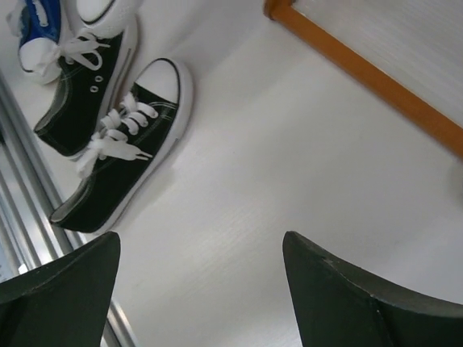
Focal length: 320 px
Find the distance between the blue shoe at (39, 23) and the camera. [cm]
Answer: 46.3 centimeters
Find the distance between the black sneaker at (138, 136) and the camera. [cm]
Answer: 39.0 centimeters
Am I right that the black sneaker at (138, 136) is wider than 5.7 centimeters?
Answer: Yes
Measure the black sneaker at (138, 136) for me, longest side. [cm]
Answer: 24.7 centimeters
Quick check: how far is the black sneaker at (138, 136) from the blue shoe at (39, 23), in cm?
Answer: 25.6 centimeters
